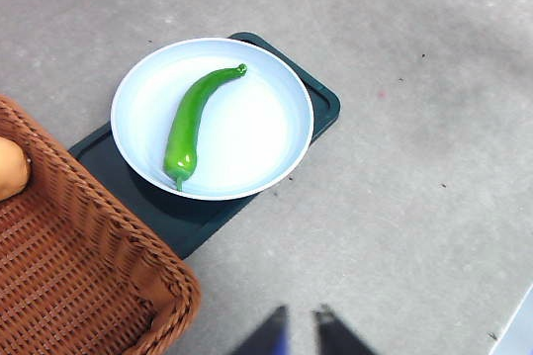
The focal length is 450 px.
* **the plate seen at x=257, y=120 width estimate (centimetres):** 20
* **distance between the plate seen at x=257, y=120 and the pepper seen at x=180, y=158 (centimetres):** 11
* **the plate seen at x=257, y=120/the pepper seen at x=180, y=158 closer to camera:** pepper
